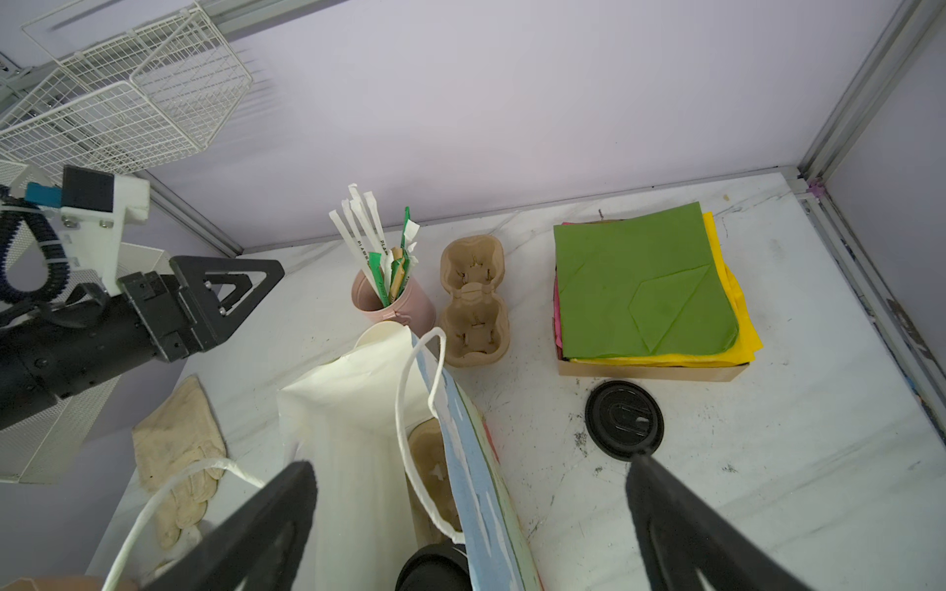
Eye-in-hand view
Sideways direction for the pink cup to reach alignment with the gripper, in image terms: right.
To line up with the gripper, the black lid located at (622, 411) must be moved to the left in this image.
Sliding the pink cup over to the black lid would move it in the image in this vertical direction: down.
